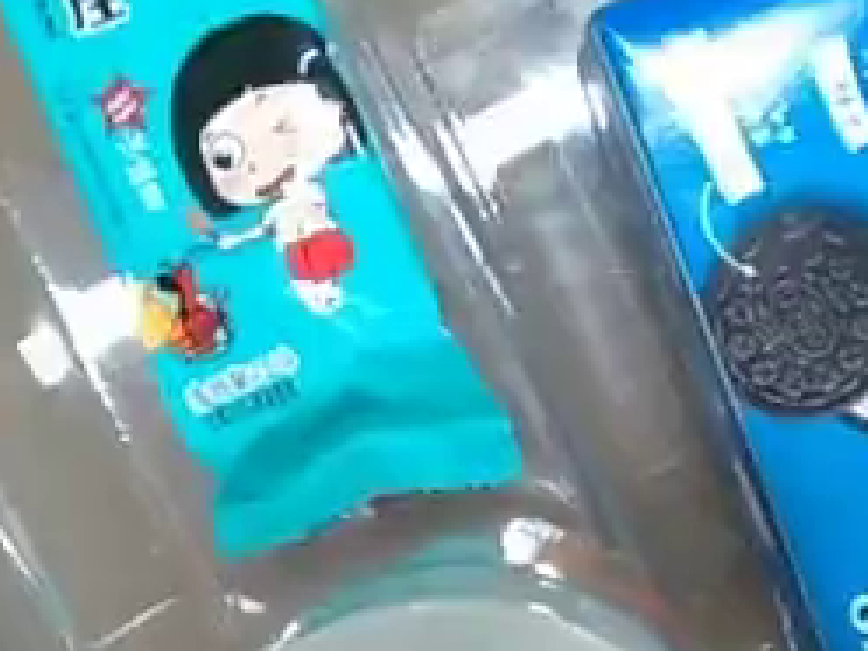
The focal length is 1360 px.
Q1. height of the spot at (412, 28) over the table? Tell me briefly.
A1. It's 0.000 metres up.

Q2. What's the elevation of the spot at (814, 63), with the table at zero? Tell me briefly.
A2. It's 0.086 metres up.

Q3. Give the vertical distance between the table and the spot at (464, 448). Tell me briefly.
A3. Its height is 0.113 metres.

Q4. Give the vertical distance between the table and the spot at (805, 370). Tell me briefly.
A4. It's 0.086 metres up.

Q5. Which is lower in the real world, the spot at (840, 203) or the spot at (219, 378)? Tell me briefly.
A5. The spot at (840, 203) is lower.

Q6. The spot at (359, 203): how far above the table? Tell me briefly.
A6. It's 0.128 metres up.

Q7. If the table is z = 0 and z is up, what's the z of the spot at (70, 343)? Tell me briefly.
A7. It's 0.000 metres up.

